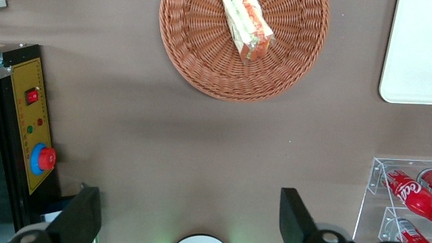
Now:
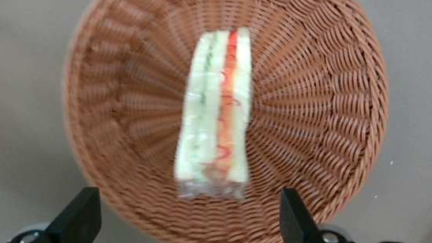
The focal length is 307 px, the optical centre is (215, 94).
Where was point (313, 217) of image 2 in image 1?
[312, 52]
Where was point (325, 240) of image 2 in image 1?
on the gripper
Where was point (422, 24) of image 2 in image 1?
out of view
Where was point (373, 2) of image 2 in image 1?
out of view
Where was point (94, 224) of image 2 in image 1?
on the gripper
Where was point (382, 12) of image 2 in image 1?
out of view
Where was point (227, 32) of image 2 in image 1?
out of view
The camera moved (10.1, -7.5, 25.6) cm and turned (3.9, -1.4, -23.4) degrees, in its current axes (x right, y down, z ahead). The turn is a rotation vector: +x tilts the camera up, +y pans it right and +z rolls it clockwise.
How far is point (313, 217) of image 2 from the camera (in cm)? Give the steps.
In image 1: (312, 52)
Lens distortion: small
With the camera's turn undone = (312, 52) rotated by (-3.9, 1.4, 23.4) degrees = (324, 116)
Shift in y = 116 − 217 = -101 px
Pixels from centre = 116 − 94 = 22 px
Depth = (focal length × move down − pixels from centre × move ahead) ÷ shift = (307 × (-7.5) − 22 × 25.6) ÷ (-101) = (-2302.5 − 563.2) ÷ (-101) = -2865.7 ÷ (-101) = 28.4 cm
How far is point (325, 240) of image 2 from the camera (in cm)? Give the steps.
In image 1: it moves with the camera, so can't triangulate
Depth ≈ 10.2 cm
